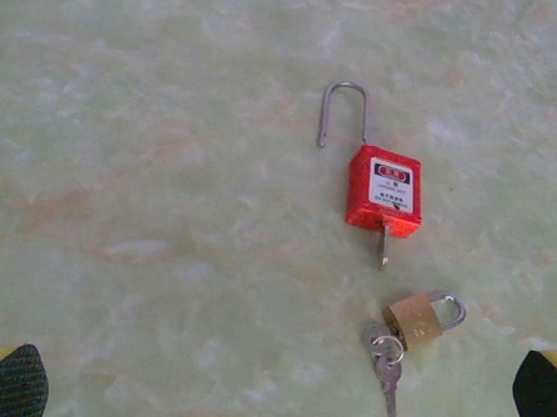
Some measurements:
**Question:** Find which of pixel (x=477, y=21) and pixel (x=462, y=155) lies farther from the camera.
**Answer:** Looks like pixel (x=477, y=21).

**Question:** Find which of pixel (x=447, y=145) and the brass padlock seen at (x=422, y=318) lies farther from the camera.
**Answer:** Looks like pixel (x=447, y=145).

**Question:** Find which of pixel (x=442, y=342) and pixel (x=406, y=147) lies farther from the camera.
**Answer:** Looks like pixel (x=406, y=147).

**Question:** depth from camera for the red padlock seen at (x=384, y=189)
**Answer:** Estimated at 27.8 cm.

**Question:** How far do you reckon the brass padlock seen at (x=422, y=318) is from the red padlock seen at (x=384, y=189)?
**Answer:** It comes to 7.3 cm.

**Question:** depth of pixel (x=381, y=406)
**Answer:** It's 24.7 cm away.

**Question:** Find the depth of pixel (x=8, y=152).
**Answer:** Depth: 24.6 cm.

